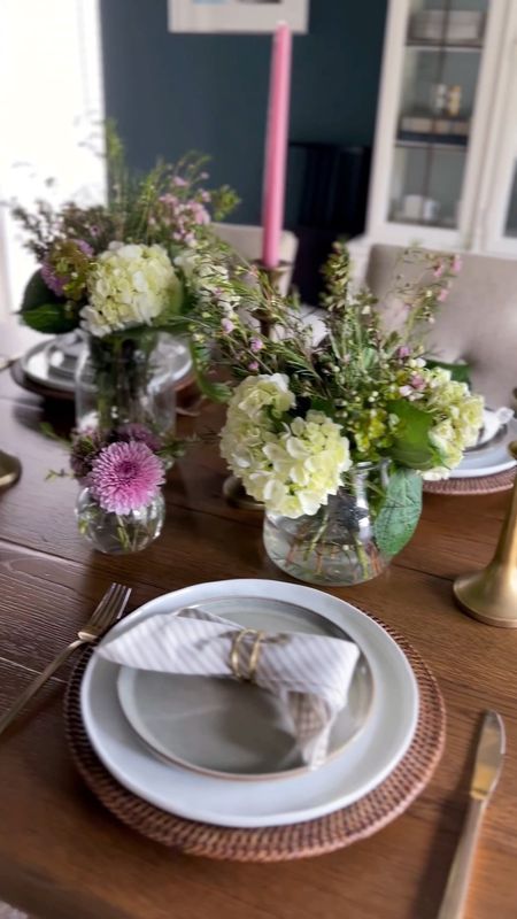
Estimate the camera's range to the flower bouquet at (338,415).
Answer:
111.8 cm
How far does the striped napkin lie from the point of view of this shot?
Answer:
102.8 cm
dist the striped napkin at (255,658) to the flower bouquet at (338,415)?
Answer:
24.5 cm
I'd like the distance from the camera to the woven charger at (288,834).
Answer:
93.1 cm
Determine the distance from the pink taper candle at (276,147) to the woven charger at (288,834).
Answer:
80.3 cm
Please tell me the depth of the white dinner plate at (269,793) as seen from the camera.
Answer:
95.2 cm
Does the pink taper candle lie beyond 190 cm of the camera? Write 1 for yes and 0 for no.
Answer:
0
